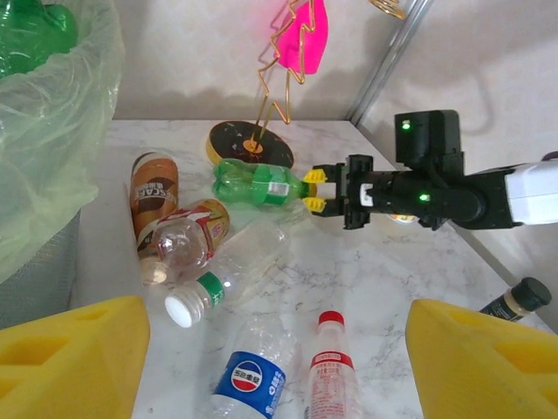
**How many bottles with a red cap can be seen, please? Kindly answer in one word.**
One

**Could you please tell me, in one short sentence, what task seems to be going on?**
A robot seems to be picking up bottles, probably to put them in the lined bin.

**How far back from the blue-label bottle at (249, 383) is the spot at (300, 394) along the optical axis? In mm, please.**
69 millimetres

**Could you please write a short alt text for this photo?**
A robot arm and several plastic bottles on a white marble-patterned surface beside a lined bin.

